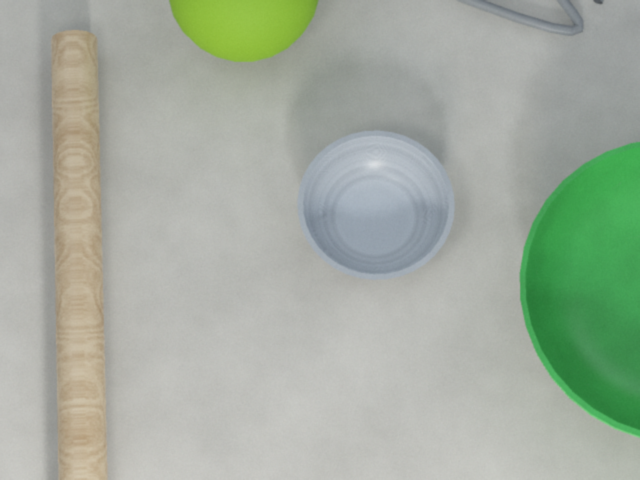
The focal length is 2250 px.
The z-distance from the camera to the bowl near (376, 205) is 1199 mm.
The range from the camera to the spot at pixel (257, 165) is 1210 mm.
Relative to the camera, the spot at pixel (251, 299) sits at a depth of 1187 mm.
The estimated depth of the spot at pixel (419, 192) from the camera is 1198 mm.
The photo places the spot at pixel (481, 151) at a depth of 1213 mm.
